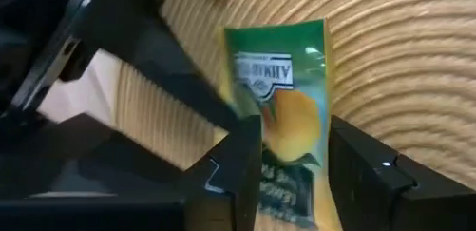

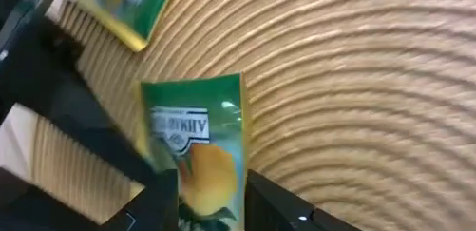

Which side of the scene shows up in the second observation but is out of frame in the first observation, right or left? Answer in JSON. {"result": "right"}
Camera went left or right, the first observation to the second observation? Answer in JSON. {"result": "right"}
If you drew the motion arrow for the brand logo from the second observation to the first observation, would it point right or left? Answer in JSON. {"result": "right"}
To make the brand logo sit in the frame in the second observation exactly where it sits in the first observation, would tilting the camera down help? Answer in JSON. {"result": "yes"}
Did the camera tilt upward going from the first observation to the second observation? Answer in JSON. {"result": "yes"}
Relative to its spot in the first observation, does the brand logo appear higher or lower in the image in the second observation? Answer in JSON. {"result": "lower"}
